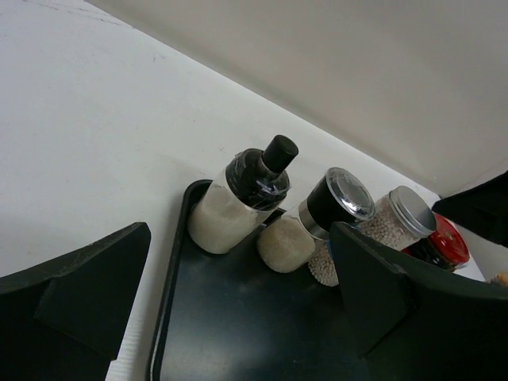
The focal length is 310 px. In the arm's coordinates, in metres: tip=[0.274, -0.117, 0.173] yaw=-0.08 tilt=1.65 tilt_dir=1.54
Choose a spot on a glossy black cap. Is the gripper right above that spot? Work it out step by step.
Glossy black cap: pixel (281, 151)
Spot straight below the gripper: (134, 334)
Error right in the image ≈ 0.047 m
Error up in the image ≈ 0.111 m
Image right, in the arm's axes = (cos(yaw), sin(yaw)) = (cos(-0.08), sin(-0.08)) = (0.997, -0.080)
Image up, in the arm's axes = (-sin(yaw), cos(yaw)) = (0.080, 0.997)
Move = error right * image right + error up * image up = 0.047 * (0.997, -0.080) + 0.111 * (0.080, 0.997) = (0.056, 0.107) m
Goal = tip + move = (0.274, -0.117) + (0.056, 0.107) = (0.330, -0.010) m
Distance to move = sqrt(0.056^2 + 0.107^2) = 0.121 m
Lined up (within 0.02 m)? 0.121 >= 0.02, so no
